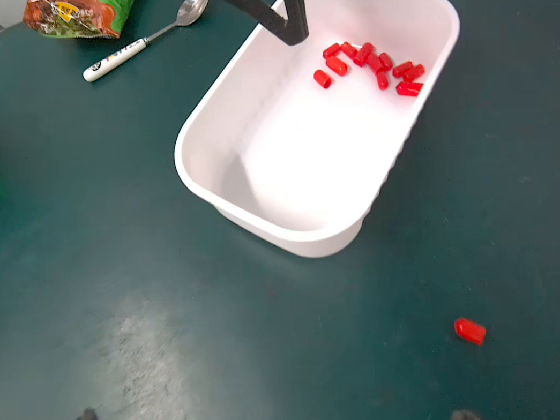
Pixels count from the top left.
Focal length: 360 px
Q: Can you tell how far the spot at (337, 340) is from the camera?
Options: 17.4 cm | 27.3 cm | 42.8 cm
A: 27.3 cm
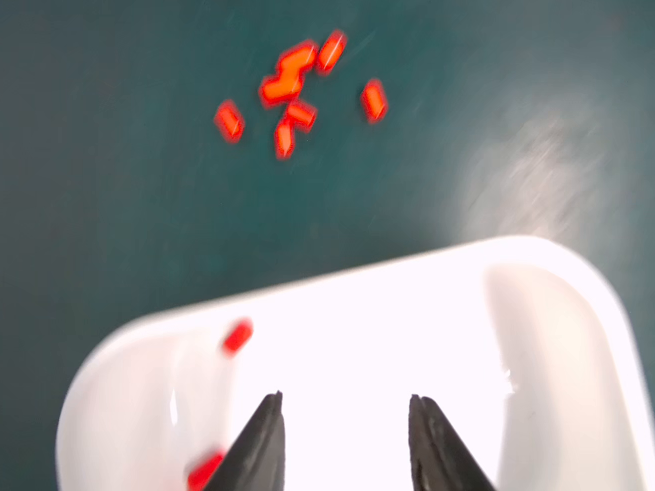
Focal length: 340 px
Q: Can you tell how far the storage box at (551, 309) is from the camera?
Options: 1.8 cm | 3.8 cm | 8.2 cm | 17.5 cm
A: 17.5 cm
